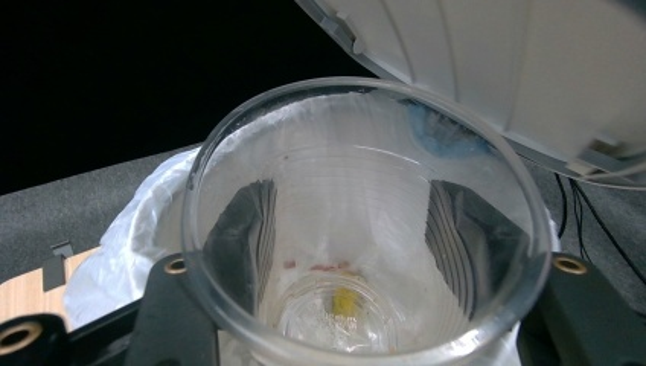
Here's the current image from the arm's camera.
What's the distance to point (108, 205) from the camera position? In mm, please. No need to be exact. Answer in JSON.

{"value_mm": 1211}

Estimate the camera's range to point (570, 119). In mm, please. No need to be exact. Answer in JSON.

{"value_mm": 135}

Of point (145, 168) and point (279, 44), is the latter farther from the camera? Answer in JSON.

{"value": false}

